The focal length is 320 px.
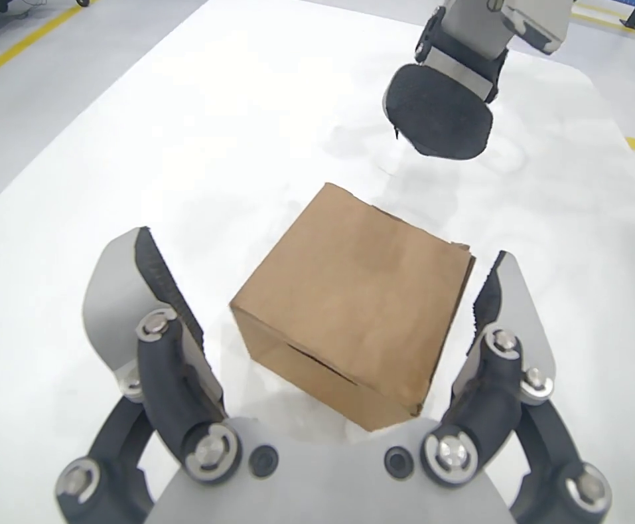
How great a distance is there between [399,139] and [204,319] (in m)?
0.246

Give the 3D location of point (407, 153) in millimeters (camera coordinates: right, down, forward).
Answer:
(88, -107, 300)

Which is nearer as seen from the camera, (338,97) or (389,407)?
(389,407)

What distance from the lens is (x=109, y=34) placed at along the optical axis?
1566 millimetres

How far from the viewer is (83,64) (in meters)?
1.411

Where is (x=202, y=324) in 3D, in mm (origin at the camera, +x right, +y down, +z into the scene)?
(-71, 38, 203)

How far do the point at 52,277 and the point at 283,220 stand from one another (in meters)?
0.158

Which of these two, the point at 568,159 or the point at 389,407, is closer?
the point at 389,407

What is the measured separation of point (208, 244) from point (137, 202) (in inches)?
2.76

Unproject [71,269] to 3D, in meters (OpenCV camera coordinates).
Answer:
(-0.163, 0.005, 0.214)

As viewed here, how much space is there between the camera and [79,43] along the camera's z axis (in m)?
1.516

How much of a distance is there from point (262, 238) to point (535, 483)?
0.203m

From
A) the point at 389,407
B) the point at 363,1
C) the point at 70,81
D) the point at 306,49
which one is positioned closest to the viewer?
the point at 389,407

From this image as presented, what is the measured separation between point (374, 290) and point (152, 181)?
21.6cm

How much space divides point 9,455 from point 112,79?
1680 mm

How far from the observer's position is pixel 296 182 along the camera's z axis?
26.9 cm

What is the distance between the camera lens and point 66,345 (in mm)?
189

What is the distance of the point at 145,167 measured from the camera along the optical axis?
266 mm

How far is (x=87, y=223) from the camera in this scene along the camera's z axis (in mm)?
234

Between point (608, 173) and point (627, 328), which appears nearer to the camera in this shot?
point (627, 328)

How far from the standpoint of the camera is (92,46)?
1504 mm

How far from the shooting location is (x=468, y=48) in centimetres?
16.0

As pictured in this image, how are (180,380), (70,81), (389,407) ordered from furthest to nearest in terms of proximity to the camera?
(70,81), (389,407), (180,380)
